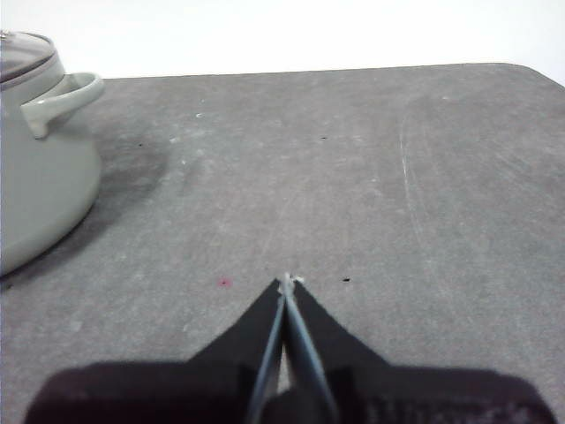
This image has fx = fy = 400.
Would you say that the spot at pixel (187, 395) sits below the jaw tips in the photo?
Yes.

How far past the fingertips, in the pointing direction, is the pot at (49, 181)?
About 167mm.

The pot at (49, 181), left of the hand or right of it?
Left.

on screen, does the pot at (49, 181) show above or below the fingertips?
Above.

